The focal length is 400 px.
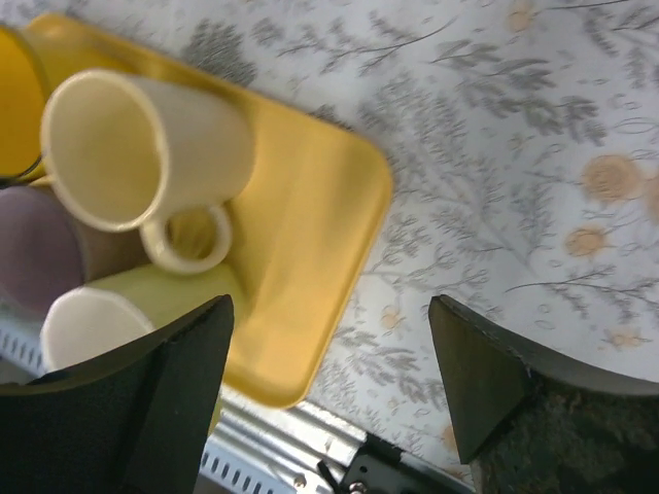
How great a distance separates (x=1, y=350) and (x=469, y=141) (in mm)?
487

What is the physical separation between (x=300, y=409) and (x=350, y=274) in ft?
0.418

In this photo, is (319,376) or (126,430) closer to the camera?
(126,430)

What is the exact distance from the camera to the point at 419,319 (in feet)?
0.929

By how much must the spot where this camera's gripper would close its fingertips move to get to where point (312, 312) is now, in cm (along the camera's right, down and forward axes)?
(-1.5, 2.7, 15.2)

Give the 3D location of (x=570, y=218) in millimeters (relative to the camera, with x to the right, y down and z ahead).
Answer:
(144, -20, 242)

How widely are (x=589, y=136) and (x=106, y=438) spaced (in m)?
0.265

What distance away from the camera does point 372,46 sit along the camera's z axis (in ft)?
0.819

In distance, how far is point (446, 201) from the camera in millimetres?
259

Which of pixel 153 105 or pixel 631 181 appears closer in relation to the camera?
pixel 153 105

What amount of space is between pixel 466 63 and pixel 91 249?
9.94 inches

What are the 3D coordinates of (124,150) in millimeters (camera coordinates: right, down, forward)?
(-129, -62, 247)

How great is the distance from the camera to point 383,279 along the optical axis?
0.930 feet

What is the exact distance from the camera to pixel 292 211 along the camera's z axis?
0.287 meters

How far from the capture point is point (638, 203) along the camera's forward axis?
0.230 m

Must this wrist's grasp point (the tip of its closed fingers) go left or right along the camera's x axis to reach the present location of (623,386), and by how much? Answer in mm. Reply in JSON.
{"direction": "right", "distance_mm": 46}

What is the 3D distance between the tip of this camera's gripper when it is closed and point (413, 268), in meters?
0.138

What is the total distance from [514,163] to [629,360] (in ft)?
0.477

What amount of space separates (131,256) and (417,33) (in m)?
0.234

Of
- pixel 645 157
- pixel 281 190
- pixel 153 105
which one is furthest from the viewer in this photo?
pixel 281 190

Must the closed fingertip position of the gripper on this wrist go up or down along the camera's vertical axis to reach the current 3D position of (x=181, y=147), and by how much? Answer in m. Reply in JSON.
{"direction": "up", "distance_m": 0.072}

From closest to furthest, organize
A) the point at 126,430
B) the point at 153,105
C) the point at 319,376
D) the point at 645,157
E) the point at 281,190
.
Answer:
the point at 126,430 → the point at 153,105 → the point at 645,157 → the point at 281,190 → the point at 319,376

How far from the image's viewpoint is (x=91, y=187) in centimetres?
22.9

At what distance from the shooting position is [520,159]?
9.52 inches

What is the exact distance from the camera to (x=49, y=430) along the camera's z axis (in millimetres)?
54

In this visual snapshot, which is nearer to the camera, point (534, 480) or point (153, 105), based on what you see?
point (534, 480)

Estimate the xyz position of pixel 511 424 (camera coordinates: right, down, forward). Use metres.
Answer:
(0.036, 0.035, 0.080)
